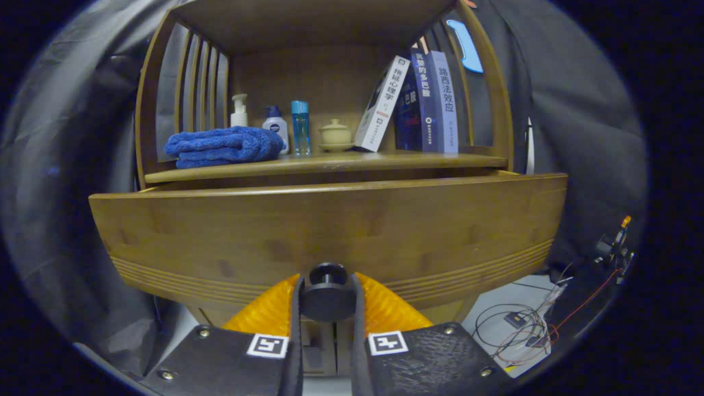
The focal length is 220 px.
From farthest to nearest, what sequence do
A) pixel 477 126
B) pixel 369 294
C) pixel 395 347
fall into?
1. pixel 477 126
2. pixel 369 294
3. pixel 395 347

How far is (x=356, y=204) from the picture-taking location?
0.141 m

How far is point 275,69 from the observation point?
50.3cm

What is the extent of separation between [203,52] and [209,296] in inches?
22.42

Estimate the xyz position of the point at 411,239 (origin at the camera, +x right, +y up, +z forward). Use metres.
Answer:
(0.043, -0.034, 0.153)

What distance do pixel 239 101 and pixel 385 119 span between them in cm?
35.9

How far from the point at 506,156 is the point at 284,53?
0.625 metres

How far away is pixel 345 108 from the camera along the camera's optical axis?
56.1 centimetres

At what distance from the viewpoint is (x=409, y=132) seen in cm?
48.5

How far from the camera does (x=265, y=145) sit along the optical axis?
292 mm

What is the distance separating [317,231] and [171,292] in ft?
0.561

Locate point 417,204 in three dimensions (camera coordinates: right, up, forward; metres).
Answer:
(0.045, -0.005, 0.147)

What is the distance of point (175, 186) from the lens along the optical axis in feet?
0.782

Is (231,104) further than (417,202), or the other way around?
(231,104)

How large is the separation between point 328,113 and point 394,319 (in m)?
0.579

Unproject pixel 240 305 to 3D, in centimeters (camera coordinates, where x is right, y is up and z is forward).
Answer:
(-9.1, -10.6, 15.1)

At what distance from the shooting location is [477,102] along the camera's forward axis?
2.137 feet

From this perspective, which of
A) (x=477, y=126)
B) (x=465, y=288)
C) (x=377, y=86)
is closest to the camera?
(x=465, y=288)

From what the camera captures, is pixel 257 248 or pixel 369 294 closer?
pixel 369 294

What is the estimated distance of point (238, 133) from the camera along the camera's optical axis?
10.94 inches

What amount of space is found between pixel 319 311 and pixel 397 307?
0.160 feet

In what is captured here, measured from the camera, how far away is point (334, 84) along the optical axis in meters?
0.538
